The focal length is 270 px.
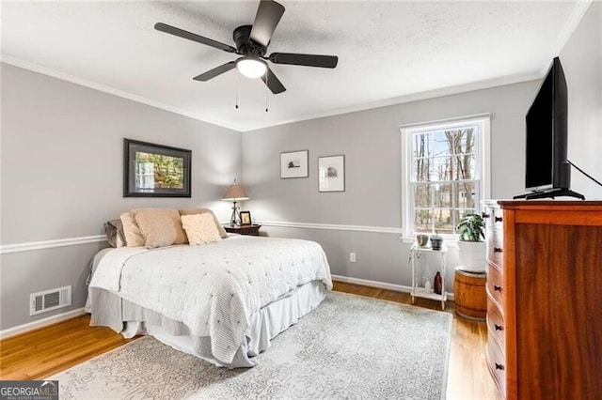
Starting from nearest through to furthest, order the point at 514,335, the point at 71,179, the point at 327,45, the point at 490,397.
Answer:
1. the point at 514,335
2. the point at 490,397
3. the point at 327,45
4. the point at 71,179

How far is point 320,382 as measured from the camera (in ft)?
5.84

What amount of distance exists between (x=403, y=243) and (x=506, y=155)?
4.91 ft

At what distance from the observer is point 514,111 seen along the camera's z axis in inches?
115

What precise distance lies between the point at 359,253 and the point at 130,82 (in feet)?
11.5

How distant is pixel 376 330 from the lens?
2.47m

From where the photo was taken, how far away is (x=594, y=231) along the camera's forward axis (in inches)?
42.1

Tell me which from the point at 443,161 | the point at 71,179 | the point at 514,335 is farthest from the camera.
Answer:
the point at 443,161

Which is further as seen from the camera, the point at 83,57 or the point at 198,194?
the point at 198,194

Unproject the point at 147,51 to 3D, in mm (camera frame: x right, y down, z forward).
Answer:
(-1338, -1297, 2361)

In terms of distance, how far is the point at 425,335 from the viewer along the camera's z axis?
2.38m

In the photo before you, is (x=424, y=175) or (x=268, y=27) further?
(x=424, y=175)

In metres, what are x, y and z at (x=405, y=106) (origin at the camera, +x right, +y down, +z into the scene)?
(1.35, -1.20, 3.49)

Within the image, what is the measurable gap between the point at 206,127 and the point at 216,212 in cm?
138

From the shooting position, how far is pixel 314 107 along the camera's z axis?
12.6 ft

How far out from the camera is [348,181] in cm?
391

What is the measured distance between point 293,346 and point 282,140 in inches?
125

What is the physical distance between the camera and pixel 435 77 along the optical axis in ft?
9.54

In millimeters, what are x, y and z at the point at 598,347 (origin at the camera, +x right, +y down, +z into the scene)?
(1169, 582, 1065)

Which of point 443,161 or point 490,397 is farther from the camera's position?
point 443,161

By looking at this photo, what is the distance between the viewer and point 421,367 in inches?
76.1

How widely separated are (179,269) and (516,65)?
361cm

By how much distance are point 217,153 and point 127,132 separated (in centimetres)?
140
